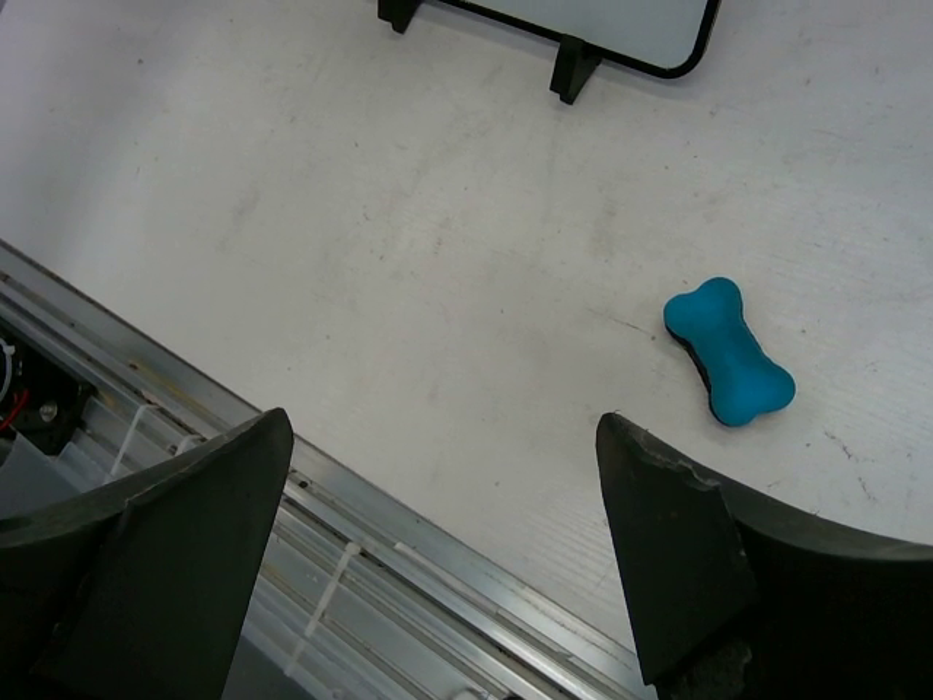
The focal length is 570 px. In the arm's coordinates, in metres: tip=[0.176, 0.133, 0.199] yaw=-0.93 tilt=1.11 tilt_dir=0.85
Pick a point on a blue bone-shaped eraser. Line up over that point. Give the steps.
Blue bone-shaped eraser: pixel (729, 353)
Going straight down, the gripper lands at: (582, 444)
Gap right in the image ≈ 0.078 m
Gap up in the image ≈ 0.043 m
Image right, in the arm's axes = (cos(yaw), sin(yaw)) = (cos(-0.93), sin(-0.93)) = (0.598, -0.802)
Image up, in the arm's axes = (-sin(yaw), cos(yaw)) = (0.802, 0.598)
Move = gap right * image right + gap up * image up = 0.078 * (0.598, -0.802) + 0.043 * (0.802, 0.598) = (0.081, -0.037) m
Target = tip + move = (0.176, 0.133) + (0.081, -0.037) = (0.257, 0.096) m
Length of the move = sqrt(0.081^2 + (-0.037)^2) = 0.089 m
Lined up before moving (within 0.02 m)? 0.089 >= 0.02, so no
